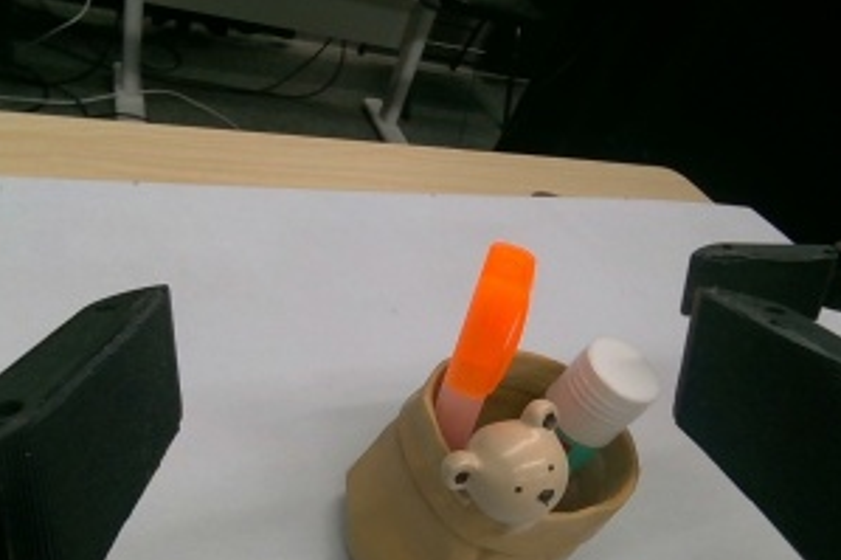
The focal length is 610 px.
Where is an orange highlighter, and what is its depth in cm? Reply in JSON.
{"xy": [493, 325], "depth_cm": 16.2}
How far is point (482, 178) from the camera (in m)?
0.52
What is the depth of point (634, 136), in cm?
123.8
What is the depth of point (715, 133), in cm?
108.8
